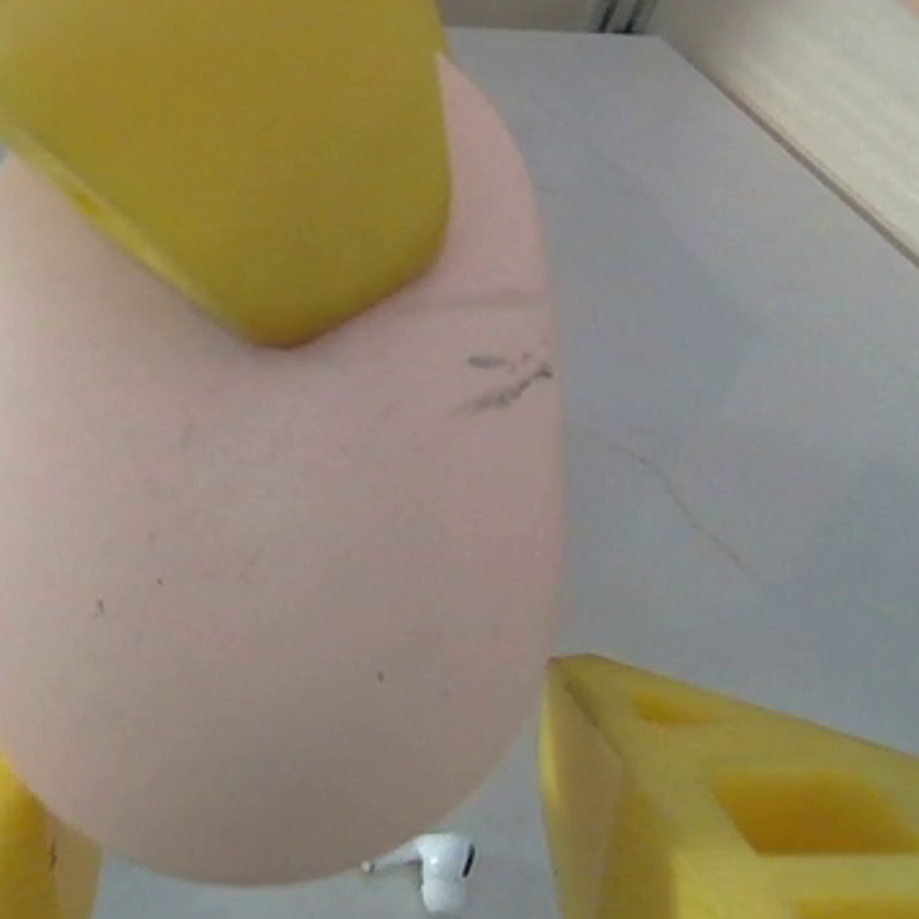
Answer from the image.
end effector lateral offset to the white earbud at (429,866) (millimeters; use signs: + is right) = 31
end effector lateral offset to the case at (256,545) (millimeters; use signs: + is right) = -5
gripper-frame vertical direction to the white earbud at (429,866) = down
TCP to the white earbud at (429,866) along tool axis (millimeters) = 124
